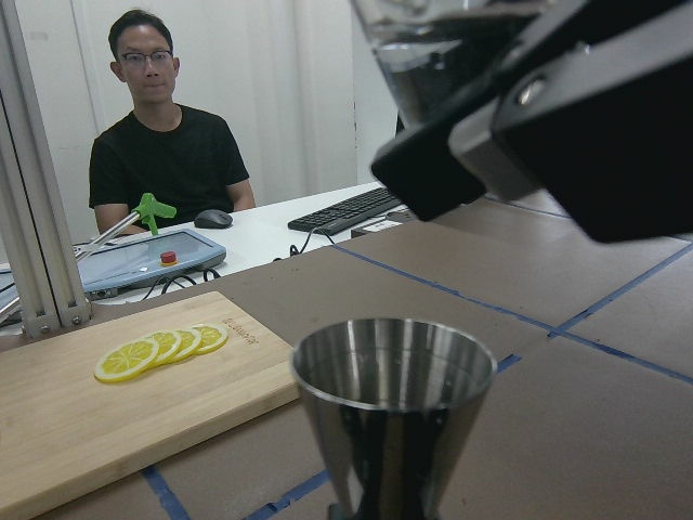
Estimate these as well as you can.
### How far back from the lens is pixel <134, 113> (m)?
About 1.601 metres.

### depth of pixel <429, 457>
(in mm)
Roughly 135 millimetres from the viewpoint.

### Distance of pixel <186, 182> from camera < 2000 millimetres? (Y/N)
Y

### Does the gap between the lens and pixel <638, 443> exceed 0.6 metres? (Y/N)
N

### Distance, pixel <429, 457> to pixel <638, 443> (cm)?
About 31.2 centimetres, straight-line.

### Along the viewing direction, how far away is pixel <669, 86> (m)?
I'd say 0.064 metres.

